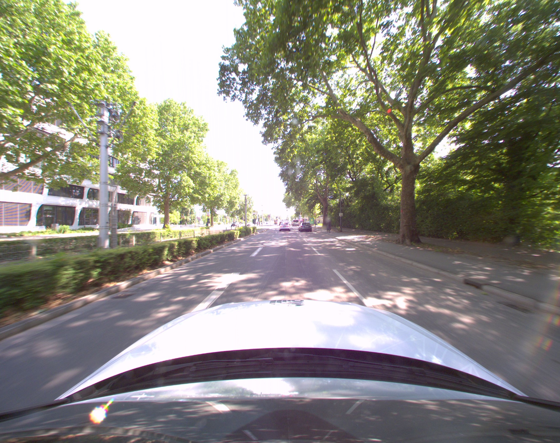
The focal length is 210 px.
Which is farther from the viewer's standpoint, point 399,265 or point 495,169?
point 495,169

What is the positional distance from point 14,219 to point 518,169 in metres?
48.7

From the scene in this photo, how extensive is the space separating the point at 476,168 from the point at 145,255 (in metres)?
14.8

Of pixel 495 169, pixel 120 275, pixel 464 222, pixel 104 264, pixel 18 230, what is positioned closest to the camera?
pixel 104 264

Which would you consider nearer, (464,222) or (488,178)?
(488,178)

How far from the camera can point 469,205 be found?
11881mm

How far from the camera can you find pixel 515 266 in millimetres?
6291

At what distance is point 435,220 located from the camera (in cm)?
1456

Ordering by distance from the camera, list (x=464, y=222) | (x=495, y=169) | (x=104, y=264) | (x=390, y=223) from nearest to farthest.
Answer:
(x=104, y=264) < (x=495, y=169) < (x=464, y=222) < (x=390, y=223)

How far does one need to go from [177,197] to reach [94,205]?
13692 millimetres

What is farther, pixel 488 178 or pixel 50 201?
pixel 50 201

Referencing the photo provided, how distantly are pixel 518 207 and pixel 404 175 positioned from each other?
17.4 feet

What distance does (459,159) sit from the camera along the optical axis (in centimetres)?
1092

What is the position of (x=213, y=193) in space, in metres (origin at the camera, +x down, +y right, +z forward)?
(-5.29, -14.08, 41.94)

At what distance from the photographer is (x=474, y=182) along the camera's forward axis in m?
12.1

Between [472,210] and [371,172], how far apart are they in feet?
47.2

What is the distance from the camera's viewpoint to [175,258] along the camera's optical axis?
876 cm

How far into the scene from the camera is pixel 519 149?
31.2 feet

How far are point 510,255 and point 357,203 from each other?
20.6 metres

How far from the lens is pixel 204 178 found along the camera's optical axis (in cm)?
3977

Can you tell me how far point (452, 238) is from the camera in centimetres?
1471

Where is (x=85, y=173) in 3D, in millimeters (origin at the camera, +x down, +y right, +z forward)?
(-5587, -24118, 25391)

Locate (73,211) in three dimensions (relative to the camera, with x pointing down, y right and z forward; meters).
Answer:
(-1.50, -34.68, 34.56)
